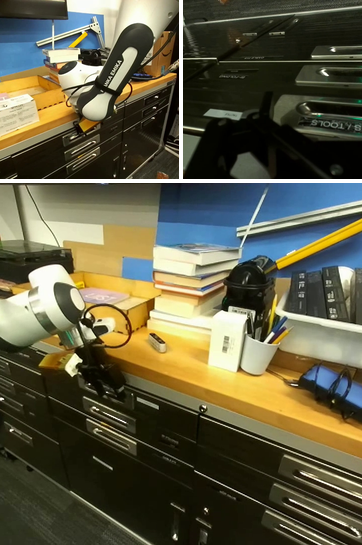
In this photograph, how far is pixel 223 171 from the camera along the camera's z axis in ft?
0.254

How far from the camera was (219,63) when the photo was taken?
375 mm

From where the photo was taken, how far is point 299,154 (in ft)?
0.249

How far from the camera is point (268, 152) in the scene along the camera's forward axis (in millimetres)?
98

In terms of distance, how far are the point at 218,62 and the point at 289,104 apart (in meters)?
0.230

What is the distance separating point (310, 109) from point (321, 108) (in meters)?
0.012

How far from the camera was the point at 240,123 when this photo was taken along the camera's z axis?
118mm

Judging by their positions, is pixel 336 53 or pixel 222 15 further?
pixel 222 15

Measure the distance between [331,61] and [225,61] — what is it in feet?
0.690

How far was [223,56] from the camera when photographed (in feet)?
1.315

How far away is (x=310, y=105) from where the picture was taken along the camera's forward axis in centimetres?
19.1

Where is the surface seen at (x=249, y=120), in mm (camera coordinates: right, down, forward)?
(-14, 19, 112)

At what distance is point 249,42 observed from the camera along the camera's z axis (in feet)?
1.516

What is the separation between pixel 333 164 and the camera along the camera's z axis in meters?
0.067

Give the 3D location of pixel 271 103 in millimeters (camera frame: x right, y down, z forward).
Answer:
(-1, 10, 137)

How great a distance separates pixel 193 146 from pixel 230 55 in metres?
0.261

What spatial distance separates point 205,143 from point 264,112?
0.139ft

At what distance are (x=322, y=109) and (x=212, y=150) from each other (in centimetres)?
12.9

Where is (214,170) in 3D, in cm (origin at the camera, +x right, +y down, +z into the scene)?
(-2.3, 3.3, 7.6)
